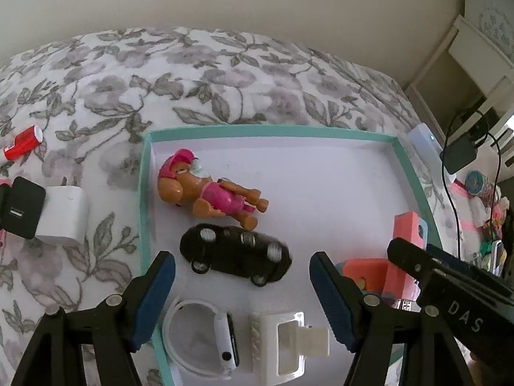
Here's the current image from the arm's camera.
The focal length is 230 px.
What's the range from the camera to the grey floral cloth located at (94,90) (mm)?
The camera sees the grey floral cloth located at (94,90) at a depth of 214 mm.
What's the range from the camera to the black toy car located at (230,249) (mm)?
The camera sees the black toy car located at (230,249) at a depth of 139 mm.
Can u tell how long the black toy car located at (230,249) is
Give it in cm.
The maximum extent of the black toy car located at (230,249) is roughly 7.3 cm.
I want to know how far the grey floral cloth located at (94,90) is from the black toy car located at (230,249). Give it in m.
The actual distance between the grey floral cloth located at (94,90) and the black toy car located at (230,249) is close to 0.248 m.
